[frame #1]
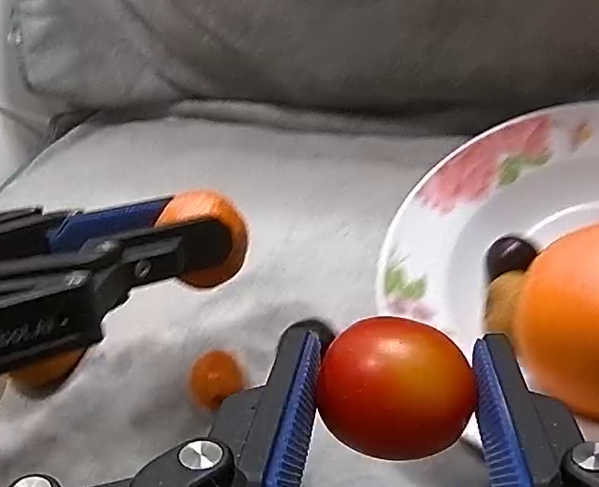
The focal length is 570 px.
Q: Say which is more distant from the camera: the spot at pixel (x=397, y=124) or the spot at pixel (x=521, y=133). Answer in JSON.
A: {"value": "spot at pixel (x=397, y=124)"}
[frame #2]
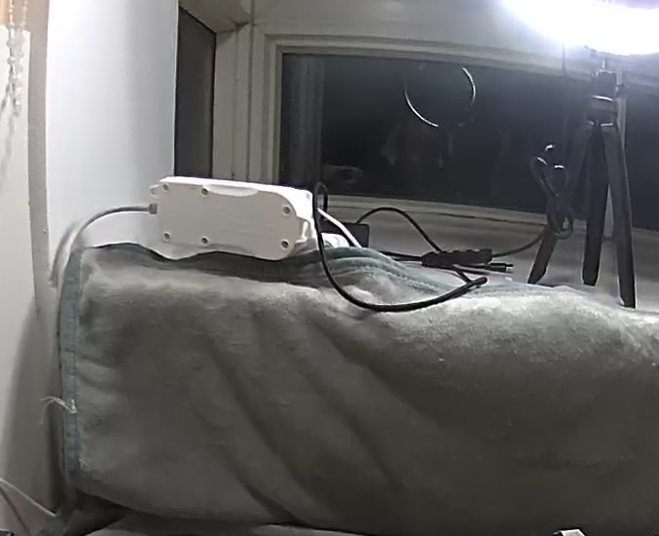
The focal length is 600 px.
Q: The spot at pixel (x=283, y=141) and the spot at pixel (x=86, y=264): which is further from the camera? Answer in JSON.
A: {"value": "spot at pixel (x=283, y=141)"}
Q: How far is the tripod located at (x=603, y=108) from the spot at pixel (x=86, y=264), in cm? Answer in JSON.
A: {"value_cm": 45.6}
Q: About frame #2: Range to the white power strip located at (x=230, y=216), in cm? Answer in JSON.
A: {"value_cm": 43.6}
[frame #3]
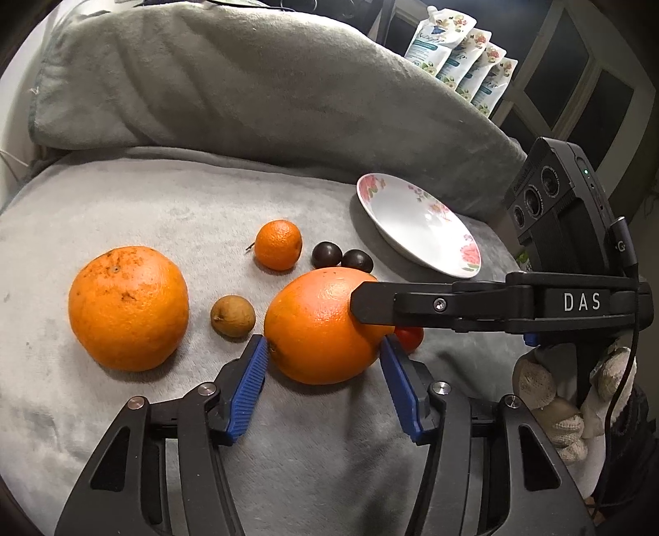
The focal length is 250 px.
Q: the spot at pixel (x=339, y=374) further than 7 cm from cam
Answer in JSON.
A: {"value": true}
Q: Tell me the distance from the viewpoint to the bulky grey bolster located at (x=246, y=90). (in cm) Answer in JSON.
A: {"value_cm": 20.0}
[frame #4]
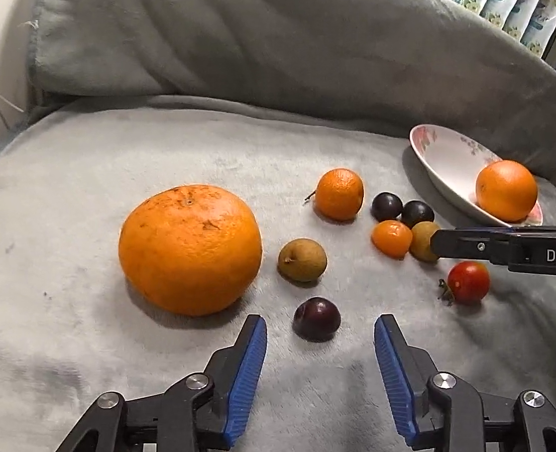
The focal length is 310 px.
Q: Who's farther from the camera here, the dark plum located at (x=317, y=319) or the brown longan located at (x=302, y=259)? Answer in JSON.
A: {"value": "brown longan"}
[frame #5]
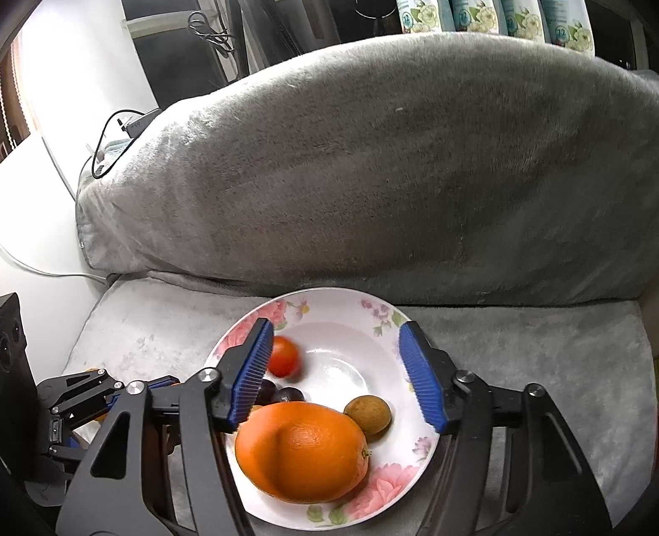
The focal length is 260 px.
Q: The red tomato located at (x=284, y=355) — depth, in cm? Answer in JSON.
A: {"value_cm": 18.2}
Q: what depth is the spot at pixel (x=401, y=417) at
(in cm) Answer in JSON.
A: {"value_cm": 13.5}
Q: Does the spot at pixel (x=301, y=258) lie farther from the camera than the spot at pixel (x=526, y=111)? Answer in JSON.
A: {"value": true}
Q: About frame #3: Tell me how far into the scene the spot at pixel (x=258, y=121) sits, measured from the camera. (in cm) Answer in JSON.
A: {"value_cm": 23.1}
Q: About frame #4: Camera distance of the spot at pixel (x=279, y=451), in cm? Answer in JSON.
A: {"value_cm": 10.7}
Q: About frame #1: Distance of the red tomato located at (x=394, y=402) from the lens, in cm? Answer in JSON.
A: {"value_cm": 10.6}
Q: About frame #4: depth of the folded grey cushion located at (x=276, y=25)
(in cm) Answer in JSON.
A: {"value_cm": 25.2}
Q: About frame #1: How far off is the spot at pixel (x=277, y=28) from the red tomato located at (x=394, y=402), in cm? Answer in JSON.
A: {"value_cm": 27.0}
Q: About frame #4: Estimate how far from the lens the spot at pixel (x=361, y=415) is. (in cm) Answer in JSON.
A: {"value_cm": 12.2}
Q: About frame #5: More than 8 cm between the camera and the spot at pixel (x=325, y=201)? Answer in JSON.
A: {"value": true}
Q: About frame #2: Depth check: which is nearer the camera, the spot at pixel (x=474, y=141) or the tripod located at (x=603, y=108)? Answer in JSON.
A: {"value": "tripod located at (x=603, y=108)"}
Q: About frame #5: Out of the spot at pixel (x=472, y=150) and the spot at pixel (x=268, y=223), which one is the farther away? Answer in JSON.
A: {"value": "spot at pixel (x=268, y=223)"}
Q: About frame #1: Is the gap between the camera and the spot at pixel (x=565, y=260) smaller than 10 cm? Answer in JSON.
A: {"value": false}
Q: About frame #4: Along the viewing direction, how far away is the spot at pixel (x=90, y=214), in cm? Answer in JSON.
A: {"value_cm": 18.6}
